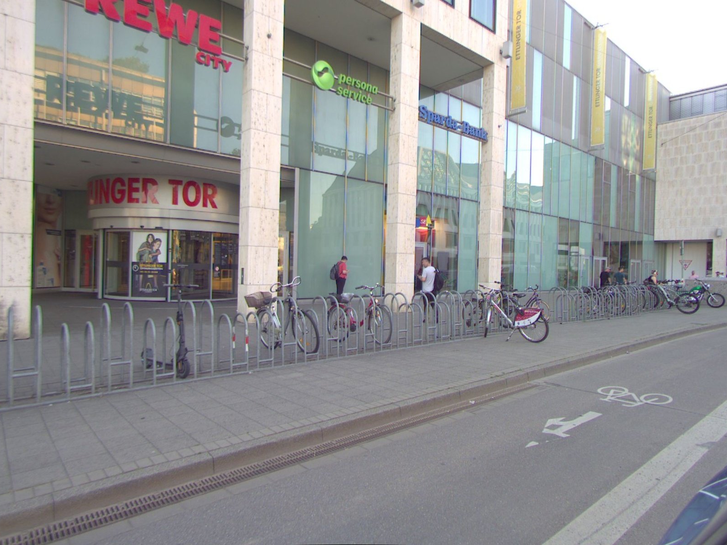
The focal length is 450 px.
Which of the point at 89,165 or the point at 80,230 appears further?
the point at 80,230

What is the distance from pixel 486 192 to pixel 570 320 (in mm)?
6614

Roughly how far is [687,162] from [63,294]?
44735 millimetres

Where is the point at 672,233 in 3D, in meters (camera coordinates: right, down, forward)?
(26.15, -3.17, 38.85)

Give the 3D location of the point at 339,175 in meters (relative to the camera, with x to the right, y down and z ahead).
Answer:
(-0.91, -3.46, 16.62)

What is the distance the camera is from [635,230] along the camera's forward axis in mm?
41028

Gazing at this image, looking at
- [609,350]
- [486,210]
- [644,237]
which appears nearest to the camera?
[609,350]

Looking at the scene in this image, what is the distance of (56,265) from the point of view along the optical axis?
18.5m

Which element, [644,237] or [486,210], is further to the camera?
[644,237]

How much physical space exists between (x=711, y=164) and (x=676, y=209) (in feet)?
13.2

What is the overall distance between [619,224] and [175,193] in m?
31.8

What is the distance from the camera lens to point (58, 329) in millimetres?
8902

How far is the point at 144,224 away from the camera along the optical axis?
14.9m

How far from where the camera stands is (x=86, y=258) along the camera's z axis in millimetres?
19955

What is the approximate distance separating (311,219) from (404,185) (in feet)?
12.0

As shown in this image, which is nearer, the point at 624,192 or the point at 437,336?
the point at 437,336

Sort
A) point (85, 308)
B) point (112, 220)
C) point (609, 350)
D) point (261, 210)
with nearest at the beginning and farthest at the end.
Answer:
point (609, 350)
point (261, 210)
point (85, 308)
point (112, 220)

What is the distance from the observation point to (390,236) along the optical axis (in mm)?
14345

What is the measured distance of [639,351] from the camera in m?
8.56

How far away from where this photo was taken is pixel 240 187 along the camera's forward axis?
10.9 meters

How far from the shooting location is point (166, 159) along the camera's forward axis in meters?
13.0

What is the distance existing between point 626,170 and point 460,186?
28.3 meters

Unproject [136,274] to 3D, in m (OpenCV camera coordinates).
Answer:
(-7.71, 0.08, 15.15)
